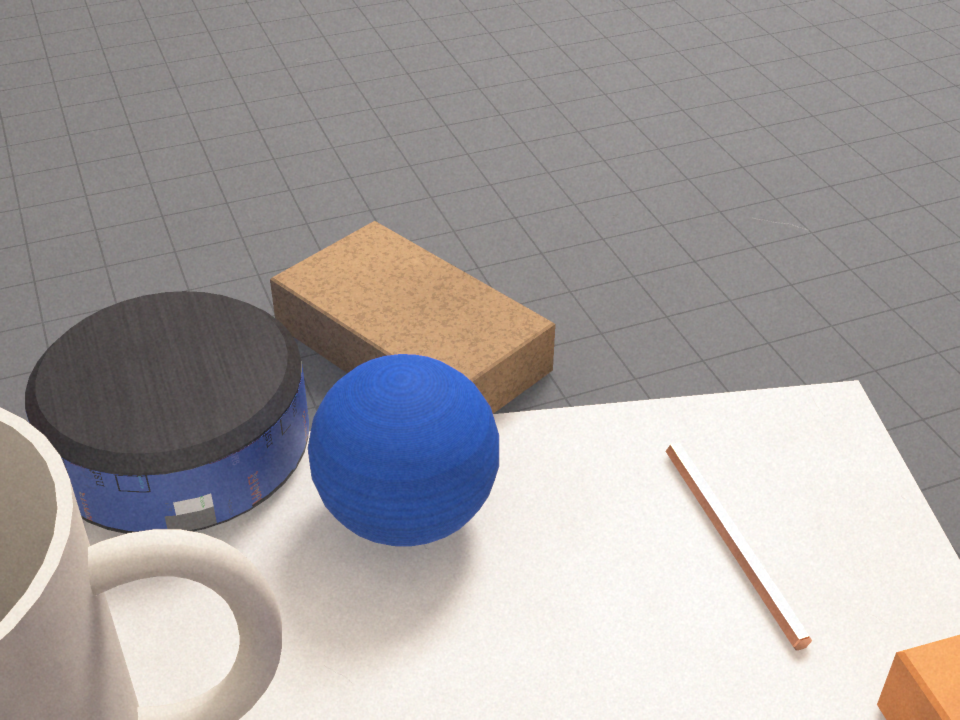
Please compare the surface at [337, 456] and the box at [411, 313] and say which is nearer to the camera.
A) the surface at [337, 456]
B) the box at [411, 313]
Answer:
A
Give me the range from the camera to the surface at [420, 369].
A) 11.7 cm
B) 20.2 cm
C) 6.8 cm
D) 34.9 cm
Answer:
D
How far back from the lens is the can at [172, 410]?
A) 171.7 cm
B) 61.3 cm
C) 36.6 cm
D) 102.6 cm
Answer:
C
